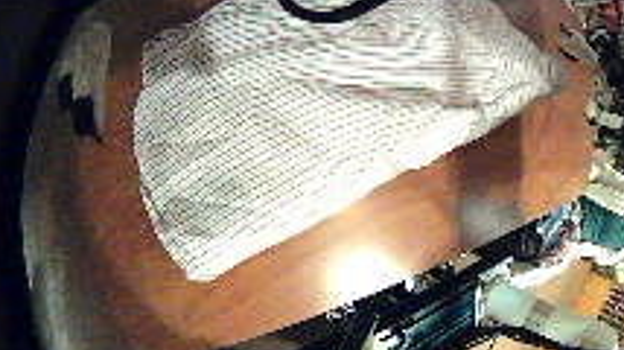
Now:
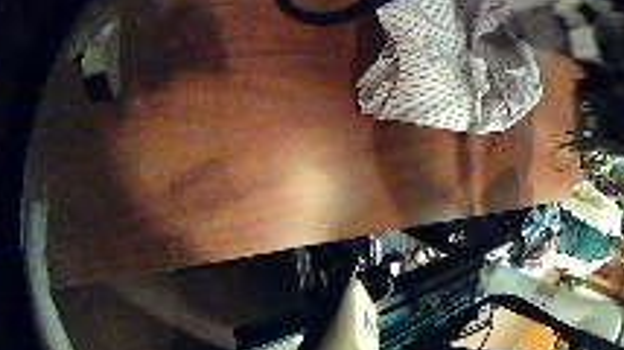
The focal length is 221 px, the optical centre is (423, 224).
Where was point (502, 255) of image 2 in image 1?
[501, 272]
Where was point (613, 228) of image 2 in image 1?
out of view
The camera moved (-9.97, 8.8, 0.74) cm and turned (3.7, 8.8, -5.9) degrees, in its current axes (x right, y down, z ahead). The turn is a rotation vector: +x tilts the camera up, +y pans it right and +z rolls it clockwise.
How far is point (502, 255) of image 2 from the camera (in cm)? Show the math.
In image 1: (501, 272)
Lens distortion: small
Without the rotation = (501, 272) rotated by (-3.7, -8.8, 5.9) degrees = (460, 291)
Shift in x = 460 - 502 = -42 px
Pixels from centre = 460 - 423 = 37 px
Depth = (focal length * move right - pixels from centre * move ahead) / shift = (221 * (-9.97) - 37 * 0.74) / (-42) = (-2203.37 - 27.38) / (-42) = -2230.75 / (-42) = 53.1 cm
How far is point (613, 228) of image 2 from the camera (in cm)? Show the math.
In image 1: out of view, so can't triangulate
Estimated depth ≈ 102.2 cm
